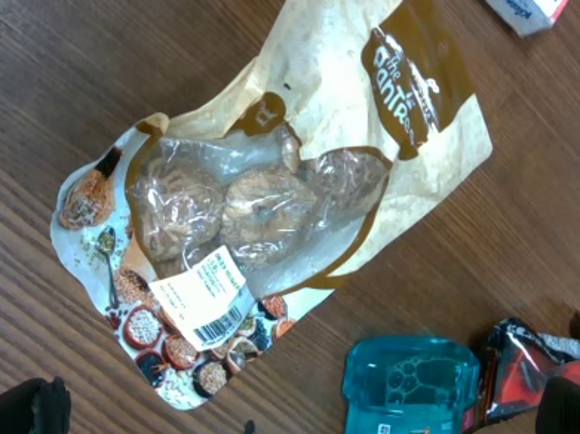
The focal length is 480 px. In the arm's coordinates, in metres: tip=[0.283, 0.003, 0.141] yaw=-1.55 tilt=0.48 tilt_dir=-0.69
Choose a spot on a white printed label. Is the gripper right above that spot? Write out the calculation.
White printed label: at (203, 295)
Spot straight below the gripper: (205, 284)
Gap right in the picture ≈ 0.000 m
Gap up in the picture ≈ -0.006 m
Picture right, in the arm's axes = (cos(yaw), sin(yaw)) = (cos(-1.55), sin(-1.55)) = (0.021, -1.000)
Picture up, in the arm's axes = (-sin(yaw), cos(yaw)) = (1.000, 0.021)
Move = gap right * picture right + gap up * picture up = 0.000 * (0.021, -1.000) + (-0.006) * (1.000, 0.021) = (-0.006, 0.000) m
Target = tip + move = (0.283, 0.003) + (-0.006, 0.000) = (0.277, 0.003) m
Length of the move = sqrt((-0.006)^2 + 0.000^2) = 0.006 m
Lined up (within 0.02 m)? 0.006 < 0.02, so yes
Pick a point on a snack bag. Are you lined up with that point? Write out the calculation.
Snack bag: at (246, 196)
Spot straight below the gripper: (205, 284)
Gap right in the picture ≈ 0.018 m
Gap up in the picture ≈ 0.039 m
Picture right, in the arm's axes = (cos(yaw), sin(yaw)) = (cos(-1.55), sin(-1.55)) = (0.021, -1.000)
Picture up, in the arm's axes = (-sin(yaw), cos(yaw)) = (1.000, 0.021)
Move = gap right * picture right + gap up * picture up = 0.018 * (0.021, -1.000) + 0.039 * (1.000, 0.021) = (0.039, -0.017) m
Target = tip + move = (0.283, 0.003) + (0.039, -0.017) = (0.322, -0.014) m
Length of the move = sqrt(0.039^2 + (-0.017)^2) = 0.043 m
Lined up (within 0.02 m)? 0.043 >= 0.02, so no
